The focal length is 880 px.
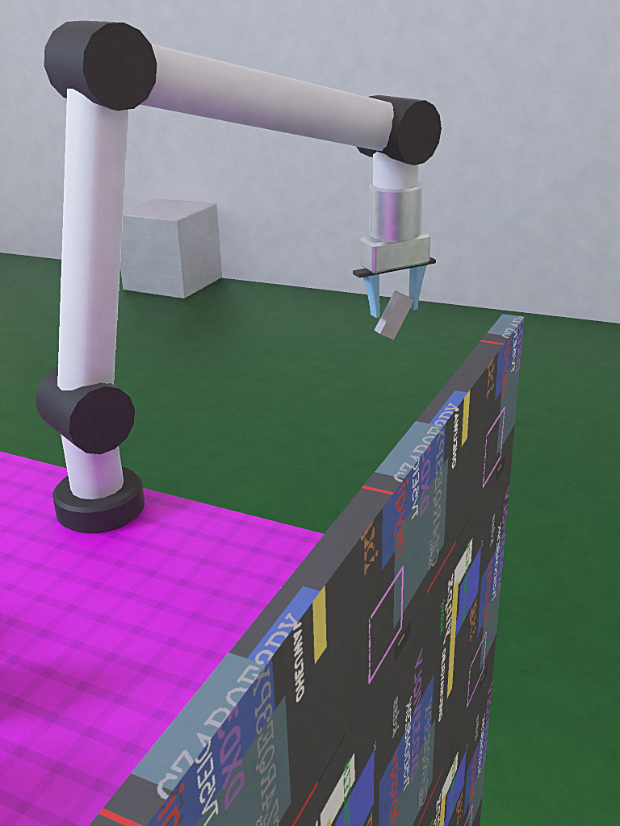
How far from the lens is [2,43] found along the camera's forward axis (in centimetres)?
385.8

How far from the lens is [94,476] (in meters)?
0.993

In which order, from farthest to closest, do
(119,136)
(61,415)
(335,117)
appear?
(335,117) → (61,415) → (119,136)

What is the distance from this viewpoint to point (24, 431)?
2636mm

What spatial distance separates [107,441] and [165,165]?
3.053 metres

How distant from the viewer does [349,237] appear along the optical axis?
3.587m

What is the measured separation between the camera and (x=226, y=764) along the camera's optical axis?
0.384 m

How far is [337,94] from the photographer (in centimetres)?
104.0

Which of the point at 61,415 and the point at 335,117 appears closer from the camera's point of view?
the point at 61,415

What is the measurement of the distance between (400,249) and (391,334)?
0.128m

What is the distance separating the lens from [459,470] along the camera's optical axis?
0.675 metres

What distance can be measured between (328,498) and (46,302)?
1.962 metres

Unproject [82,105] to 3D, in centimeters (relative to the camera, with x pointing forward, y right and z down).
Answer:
(85.2, -22.0, -29.9)

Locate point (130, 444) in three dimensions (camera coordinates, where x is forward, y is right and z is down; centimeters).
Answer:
(254.6, -52.1, 9.2)

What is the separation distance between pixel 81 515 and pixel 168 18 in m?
3.040

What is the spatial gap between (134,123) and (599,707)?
3.078 metres

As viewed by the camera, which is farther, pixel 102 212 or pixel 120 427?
pixel 120 427

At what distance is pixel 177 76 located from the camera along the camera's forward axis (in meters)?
0.891

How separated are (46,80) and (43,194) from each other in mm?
521

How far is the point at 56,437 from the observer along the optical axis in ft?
8.525

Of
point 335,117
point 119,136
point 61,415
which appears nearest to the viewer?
point 119,136

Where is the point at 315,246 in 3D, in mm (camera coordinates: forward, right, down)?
(3667, 22, -696)

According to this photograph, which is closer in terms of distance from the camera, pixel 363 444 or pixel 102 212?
pixel 102 212
